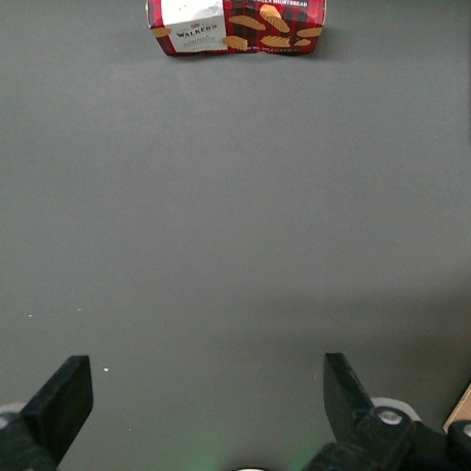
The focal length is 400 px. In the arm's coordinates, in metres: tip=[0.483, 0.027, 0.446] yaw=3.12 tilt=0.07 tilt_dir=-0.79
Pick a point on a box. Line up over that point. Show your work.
Box: at (236, 22)
Going straight down, the gripper lands at: (239, 232)
Gap right in the image ~ 0.001 m
Gap up in the image ~ 0.260 m
Image right, in the arm's axes = (cos(yaw), sin(yaw)) = (cos(3.12), sin(3.12)) = (-1.000, 0.022)
Image up, in the arm's axes = (-sin(yaw), cos(yaw)) = (-0.022, -1.000)
Move = gap right * image right + gap up * image up = 0.001 * (-1.000, 0.022) + 0.260 * (-0.022, -1.000) = (-0.007, -0.260) m
New position = tip + move = (0.483, 0.027) + (-0.007, -0.260) = (0.476, -0.233) m
Distance to move = sqrt((-0.007)**2 + (-0.260)**2) = 0.260 m
Lined up before moving (within 0.02 m)? 0.260 >= 0.02, so no
